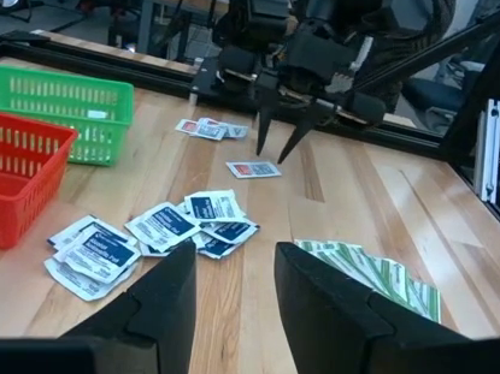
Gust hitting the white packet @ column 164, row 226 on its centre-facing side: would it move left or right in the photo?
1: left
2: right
1

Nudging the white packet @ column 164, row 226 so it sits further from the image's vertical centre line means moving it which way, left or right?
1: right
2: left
2

